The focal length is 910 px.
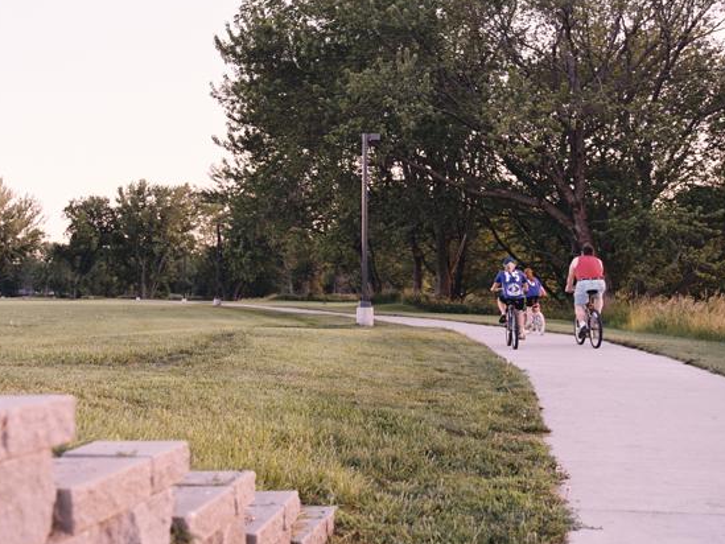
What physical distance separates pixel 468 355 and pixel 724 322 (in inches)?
358

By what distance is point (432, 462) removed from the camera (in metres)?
6.12

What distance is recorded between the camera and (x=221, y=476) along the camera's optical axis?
11.8 ft

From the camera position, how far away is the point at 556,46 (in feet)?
103

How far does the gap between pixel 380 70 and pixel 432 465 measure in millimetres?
25285

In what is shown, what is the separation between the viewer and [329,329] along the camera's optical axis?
2169cm

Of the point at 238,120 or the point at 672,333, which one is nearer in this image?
the point at 672,333

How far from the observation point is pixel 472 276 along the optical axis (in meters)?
54.6

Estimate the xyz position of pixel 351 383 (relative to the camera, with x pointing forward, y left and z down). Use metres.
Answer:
(10.17, 0.12, 1.25)

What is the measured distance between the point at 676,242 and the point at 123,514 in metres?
30.8

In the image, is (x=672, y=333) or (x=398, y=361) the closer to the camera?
(x=398, y=361)

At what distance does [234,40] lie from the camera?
36474 millimetres

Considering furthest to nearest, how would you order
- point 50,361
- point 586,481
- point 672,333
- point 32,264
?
point 32,264 → point 672,333 → point 50,361 → point 586,481

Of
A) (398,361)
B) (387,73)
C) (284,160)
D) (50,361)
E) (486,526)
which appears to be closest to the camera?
(486,526)

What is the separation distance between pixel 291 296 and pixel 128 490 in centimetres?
6632

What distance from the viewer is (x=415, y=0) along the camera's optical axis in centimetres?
3155

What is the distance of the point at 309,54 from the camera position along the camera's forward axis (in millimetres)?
33863

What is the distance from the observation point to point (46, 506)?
7.75ft

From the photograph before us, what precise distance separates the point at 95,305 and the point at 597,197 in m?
23.5

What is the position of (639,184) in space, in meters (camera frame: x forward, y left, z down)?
(32.87, -10.04, -3.18)

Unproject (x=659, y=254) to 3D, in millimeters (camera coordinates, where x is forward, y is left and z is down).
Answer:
(31565, -10343, -621)

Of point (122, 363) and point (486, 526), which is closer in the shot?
point (486, 526)

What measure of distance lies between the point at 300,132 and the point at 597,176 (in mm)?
11693
